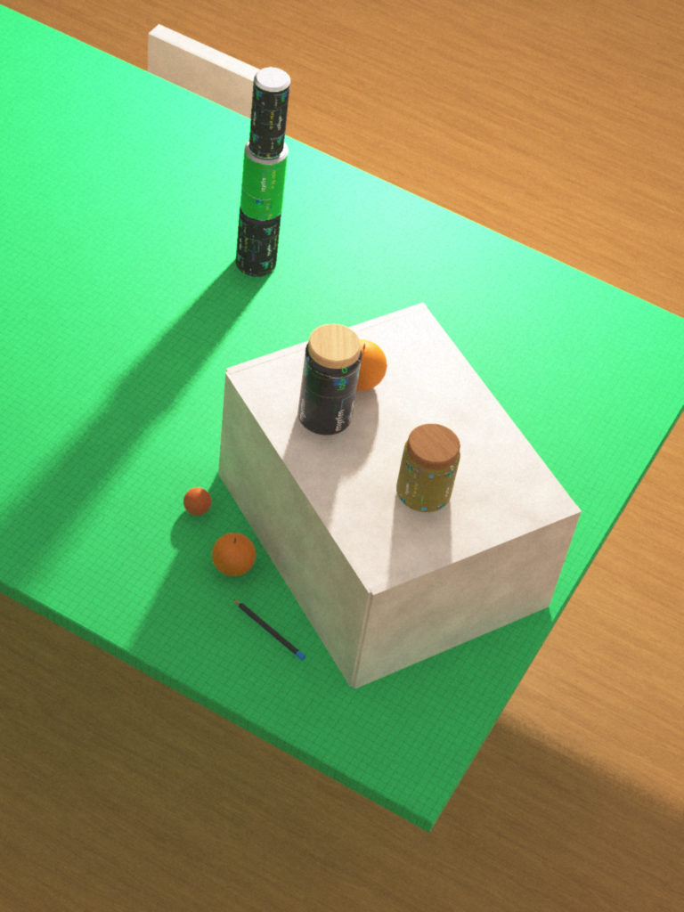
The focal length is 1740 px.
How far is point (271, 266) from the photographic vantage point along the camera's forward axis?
2.772m

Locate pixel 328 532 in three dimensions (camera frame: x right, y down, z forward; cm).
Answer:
(-1.7, 9.6, 220.2)

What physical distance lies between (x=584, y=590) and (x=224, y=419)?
1228mm

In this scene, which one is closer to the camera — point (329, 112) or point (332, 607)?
point (332, 607)

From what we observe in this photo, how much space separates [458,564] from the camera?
7.207 ft

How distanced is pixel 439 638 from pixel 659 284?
1.870 metres

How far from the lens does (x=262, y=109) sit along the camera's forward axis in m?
2.521

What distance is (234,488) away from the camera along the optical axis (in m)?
2.476

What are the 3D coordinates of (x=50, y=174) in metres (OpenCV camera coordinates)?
(-0.484, -0.467, 2.883)

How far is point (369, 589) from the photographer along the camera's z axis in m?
2.150

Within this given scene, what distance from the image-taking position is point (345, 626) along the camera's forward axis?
2.259 m

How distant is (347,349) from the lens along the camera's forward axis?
2199mm

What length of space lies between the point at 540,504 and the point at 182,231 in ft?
2.888

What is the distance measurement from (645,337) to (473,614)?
682 mm

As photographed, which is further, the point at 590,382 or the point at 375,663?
the point at 590,382

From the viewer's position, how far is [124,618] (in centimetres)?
234.8
